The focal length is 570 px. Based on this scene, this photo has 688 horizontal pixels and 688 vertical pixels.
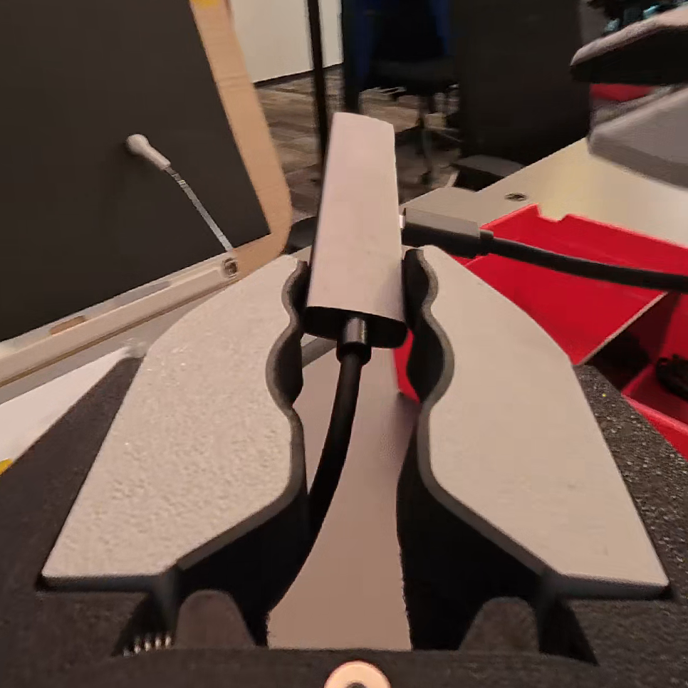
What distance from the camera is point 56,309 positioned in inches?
12.16

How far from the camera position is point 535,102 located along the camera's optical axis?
1422mm

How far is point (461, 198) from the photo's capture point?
0.816 m

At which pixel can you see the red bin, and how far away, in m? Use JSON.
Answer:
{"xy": [582, 312], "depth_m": 0.518}

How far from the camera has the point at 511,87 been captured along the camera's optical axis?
4.527ft

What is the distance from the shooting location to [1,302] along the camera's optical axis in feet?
0.958

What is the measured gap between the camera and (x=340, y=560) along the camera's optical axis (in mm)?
349

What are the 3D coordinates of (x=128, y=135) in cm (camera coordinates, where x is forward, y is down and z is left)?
(32.9, -12.4, 12.4)

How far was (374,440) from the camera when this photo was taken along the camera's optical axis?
427 mm

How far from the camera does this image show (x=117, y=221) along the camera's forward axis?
0.327 metres
